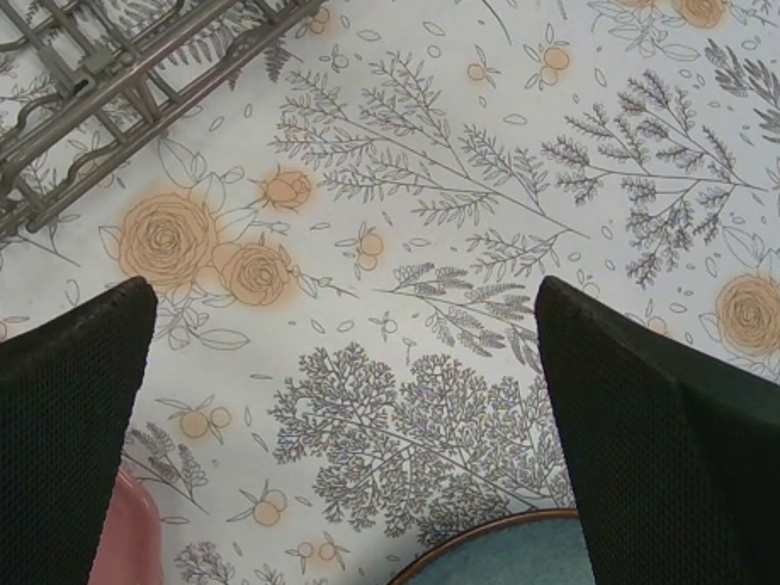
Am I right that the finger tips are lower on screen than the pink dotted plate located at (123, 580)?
no
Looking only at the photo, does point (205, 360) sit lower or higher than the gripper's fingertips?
lower
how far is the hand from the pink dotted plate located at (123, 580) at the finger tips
around 0.183 meters
